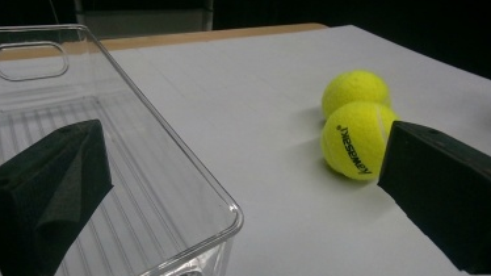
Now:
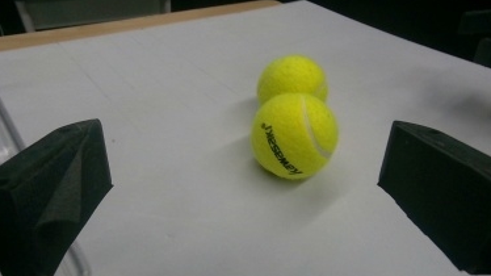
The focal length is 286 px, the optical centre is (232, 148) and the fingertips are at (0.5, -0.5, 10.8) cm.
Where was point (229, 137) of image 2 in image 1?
[295, 140]
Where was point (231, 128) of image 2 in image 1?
[296, 132]
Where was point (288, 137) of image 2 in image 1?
[363, 138]
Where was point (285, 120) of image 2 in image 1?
[361, 123]
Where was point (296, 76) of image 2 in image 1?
[364, 88]
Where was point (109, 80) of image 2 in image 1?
[183, 83]
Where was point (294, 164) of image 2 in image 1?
[366, 164]
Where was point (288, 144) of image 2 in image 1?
[363, 145]
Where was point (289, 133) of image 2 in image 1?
[364, 135]
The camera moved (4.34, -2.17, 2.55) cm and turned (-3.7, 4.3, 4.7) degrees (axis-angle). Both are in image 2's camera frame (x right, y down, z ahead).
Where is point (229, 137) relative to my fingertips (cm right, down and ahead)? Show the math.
In image 1: (295, 140)
Lens distortion: small
With the camera's turn undone = (295, 140) rotated by (3.7, -4.3, -4.7) degrees = (271, 117)
Disparity in x = 271 - 229 = 42 px
Pixels from centre = 271 - 232 = 39 px
Depth = (focal length * move right - pixels from centre * move ahead) / disparity = (286 * 4.34 - 39 * 2.55) / 42 = (1241.24 - 99.45) / 42 = 1141.79 / 42 = 27.2 cm
Right of the camera = (x - centre x) * depth / focal length = (229 - 232) * 27.2 / 286 = -0.3 cm
Down from the camera = (y - centre y) * depth / focal length = (137 - 148) * 27.2 / 286 = -1.0 cm
Offset = (right, down, depth) - fingertips = (-0.3, -1.0, 27.2) - (0.5, -0.5, 10.8) = (-0.8, -0.5, 16.4) cm
Is that point where the fingertips would close? no
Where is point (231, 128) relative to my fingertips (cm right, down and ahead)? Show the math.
In image 1: (296, 132)
Lens distortion: small
With the camera's turn undone = (296, 132) rotated by (3.7, -4.3, -4.7) degrees = (272, 109)
Disparity in x = 272 - 231 = 41 px
Pixels from centre = 272 - 232 = 40 px
Depth = (focal length * move right - pixels from centre * move ahead) / disparity = (286 * 4.34 - 40 * 2.55) / 41 = (1241.24 - 102) / 41 = 1139.24 / 41 = 27.8 cm
Right of the camera = (x - centre x) * depth / focal length = (231 - 232) * 27.8 / 286 = -0.1 cm
Down from the camera = (y - centre y) * depth / focal length = (128 - 148) * 27.8 / 286 = -1.9 cm
Offset = (right, down, depth) - fingertips = (-0.1, -1.9, 27.8) - (0.5, -0.5, 10.8) = (-0.6, -1.4, 17.0) cm
Is that point where the fingertips would close? no
